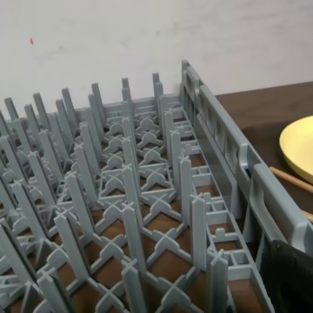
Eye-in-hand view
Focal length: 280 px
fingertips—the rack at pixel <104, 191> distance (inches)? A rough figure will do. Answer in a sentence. Distance from the claw tips to the rack at pixel <104, 191> is estimated at 11 in.
